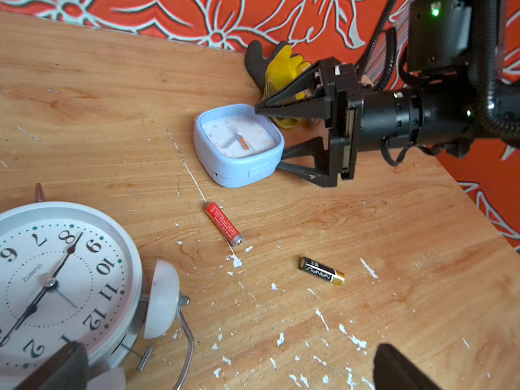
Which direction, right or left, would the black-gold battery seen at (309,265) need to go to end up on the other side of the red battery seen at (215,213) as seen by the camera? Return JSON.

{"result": "left"}

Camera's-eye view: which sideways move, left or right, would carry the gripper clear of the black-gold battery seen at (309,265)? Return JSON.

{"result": "left"}

